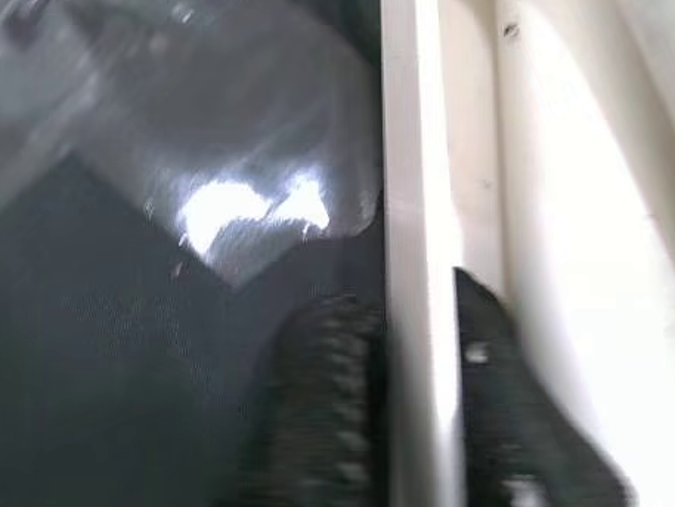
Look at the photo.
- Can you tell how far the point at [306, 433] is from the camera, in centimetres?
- About 6.0 cm.
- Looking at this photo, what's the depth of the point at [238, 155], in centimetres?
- Maybe 11.2 cm.
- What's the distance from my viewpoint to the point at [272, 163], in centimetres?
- Its depth is about 11.1 cm.
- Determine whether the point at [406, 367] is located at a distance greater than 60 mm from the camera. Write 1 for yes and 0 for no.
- 1
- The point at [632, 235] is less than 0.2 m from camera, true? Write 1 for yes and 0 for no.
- 1
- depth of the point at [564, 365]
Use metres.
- Close to 0.089 m.
